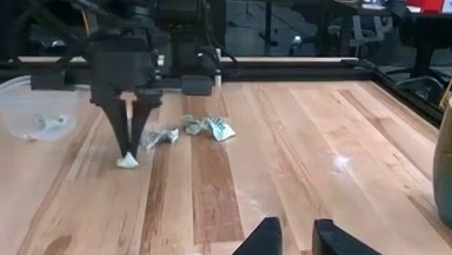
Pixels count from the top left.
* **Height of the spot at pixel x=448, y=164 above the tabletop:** 6.7 cm
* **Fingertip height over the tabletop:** 14.8 cm
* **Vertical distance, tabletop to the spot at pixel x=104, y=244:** 0.0 cm
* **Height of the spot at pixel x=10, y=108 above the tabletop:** 4.1 cm
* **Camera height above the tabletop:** 21.7 cm
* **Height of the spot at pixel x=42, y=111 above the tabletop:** 3.7 cm
